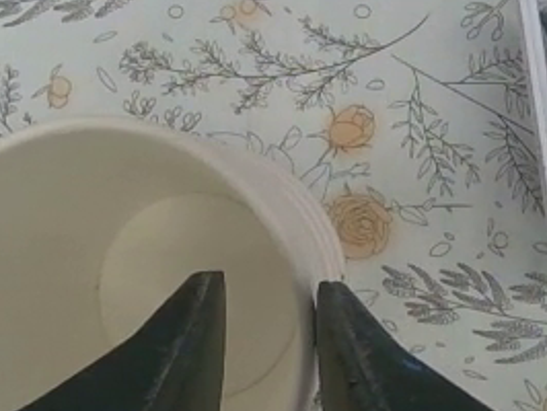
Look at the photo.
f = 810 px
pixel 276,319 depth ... 22.1 cm
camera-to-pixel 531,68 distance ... 28.0 cm
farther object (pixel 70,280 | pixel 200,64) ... pixel 200,64
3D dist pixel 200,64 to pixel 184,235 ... 13.1 cm
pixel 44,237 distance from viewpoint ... 20.1 cm
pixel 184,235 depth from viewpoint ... 23.0 cm
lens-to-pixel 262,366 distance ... 22.0 cm
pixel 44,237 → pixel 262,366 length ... 6.8 cm
